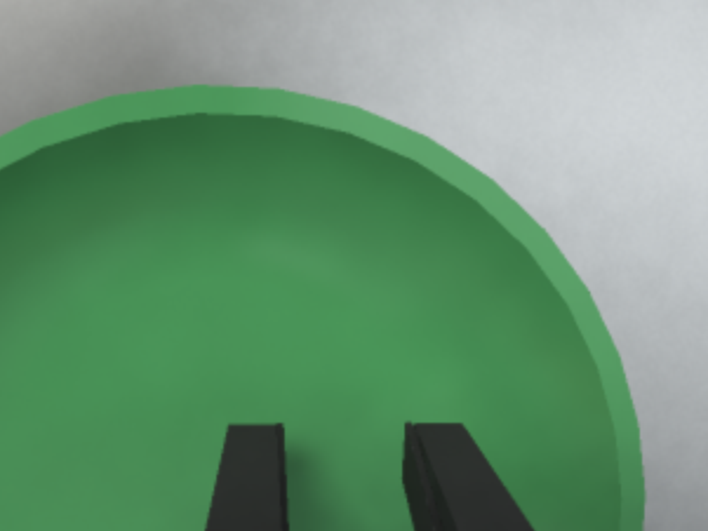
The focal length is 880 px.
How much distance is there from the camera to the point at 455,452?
0.096 m

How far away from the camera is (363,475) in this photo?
118 mm

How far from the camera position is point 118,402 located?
10.9cm

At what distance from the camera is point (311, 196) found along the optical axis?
0.104 meters

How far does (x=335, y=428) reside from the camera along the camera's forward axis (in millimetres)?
116

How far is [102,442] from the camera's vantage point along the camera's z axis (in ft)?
0.360

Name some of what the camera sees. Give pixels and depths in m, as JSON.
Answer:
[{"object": "bowl", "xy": [97, 391], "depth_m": 0.108}]

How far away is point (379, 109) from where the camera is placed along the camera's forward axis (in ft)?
0.373
